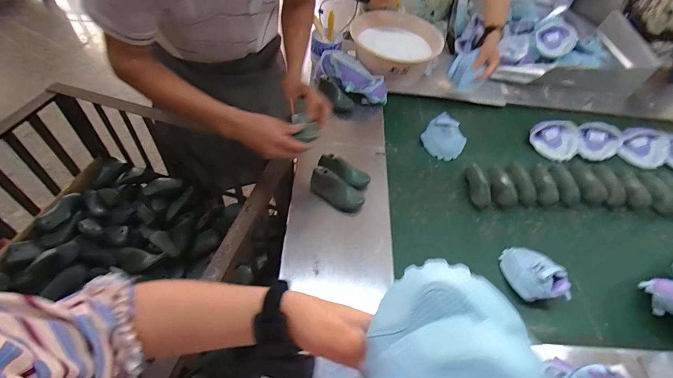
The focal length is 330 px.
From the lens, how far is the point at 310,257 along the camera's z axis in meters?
0.736

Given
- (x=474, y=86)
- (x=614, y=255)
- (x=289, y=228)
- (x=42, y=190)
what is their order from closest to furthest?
1. (x=289, y=228)
2. (x=614, y=255)
3. (x=474, y=86)
4. (x=42, y=190)

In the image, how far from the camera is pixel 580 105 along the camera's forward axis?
116.9 centimetres

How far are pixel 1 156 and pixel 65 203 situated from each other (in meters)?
0.759

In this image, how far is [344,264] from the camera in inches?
28.76

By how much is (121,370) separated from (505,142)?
1.129 metres

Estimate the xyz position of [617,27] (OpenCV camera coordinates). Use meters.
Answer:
(1.129, -0.649, 1.345)

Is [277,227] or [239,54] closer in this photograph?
[239,54]

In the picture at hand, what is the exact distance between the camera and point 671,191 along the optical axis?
3.064 feet

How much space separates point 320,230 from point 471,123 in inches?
26.99

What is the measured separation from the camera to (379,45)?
1.164 m

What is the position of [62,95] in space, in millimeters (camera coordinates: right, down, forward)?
(-780, -266, 954)

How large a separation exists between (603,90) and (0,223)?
203.8 cm

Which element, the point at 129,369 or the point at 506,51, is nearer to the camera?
the point at 129,369

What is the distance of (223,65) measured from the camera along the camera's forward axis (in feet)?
2.749

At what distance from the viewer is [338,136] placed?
0.926 meters

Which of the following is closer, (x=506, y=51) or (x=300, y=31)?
(x=300, y=31)

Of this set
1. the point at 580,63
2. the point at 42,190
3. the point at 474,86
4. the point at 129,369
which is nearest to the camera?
the point at 129,369

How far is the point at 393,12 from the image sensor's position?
1137 mm

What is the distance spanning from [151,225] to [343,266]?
0.744m

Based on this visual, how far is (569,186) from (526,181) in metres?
0.134

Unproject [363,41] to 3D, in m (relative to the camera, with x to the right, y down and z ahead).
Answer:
(0.094, -0.522, 1.185)

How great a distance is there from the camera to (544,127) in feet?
3.455
